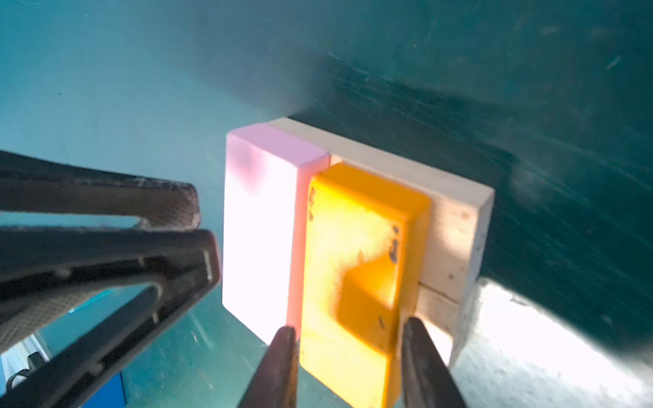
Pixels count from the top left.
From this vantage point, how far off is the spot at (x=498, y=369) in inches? About 4.5 inches.
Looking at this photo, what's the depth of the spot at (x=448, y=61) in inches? About 3.6 inches.
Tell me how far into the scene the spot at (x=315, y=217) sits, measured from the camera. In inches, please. About 3.9 inches.
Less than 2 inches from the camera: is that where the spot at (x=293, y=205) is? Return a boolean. False
